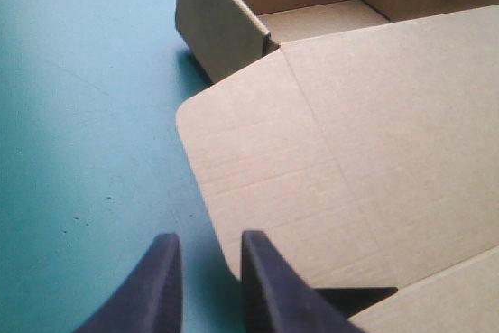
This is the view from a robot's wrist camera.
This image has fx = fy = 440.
the box seen at (217, 19) alignment move from the tool axis = 1.0 centimeters right, 3.8 centimeters up
depth at the box seen at (217, 19) = 38.7 centimeters
